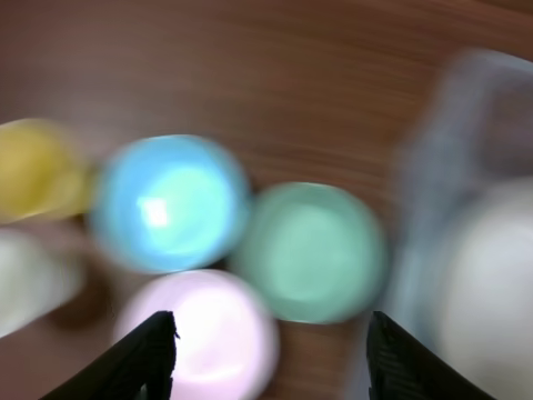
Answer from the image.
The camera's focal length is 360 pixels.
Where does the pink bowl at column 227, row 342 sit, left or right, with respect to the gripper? left
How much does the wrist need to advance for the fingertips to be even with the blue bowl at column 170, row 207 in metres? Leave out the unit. 0.246
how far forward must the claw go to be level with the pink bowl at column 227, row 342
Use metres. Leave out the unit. 0.171
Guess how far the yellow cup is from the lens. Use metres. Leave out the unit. 0.287
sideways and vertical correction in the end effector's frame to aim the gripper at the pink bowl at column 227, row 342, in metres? left 0.043, down 0.193
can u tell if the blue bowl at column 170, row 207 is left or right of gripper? left
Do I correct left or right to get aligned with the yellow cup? left
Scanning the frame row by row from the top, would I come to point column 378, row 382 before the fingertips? no
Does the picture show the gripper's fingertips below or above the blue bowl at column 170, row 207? below
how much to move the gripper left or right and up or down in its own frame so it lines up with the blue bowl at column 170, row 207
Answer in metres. left 0.102, down 0.090
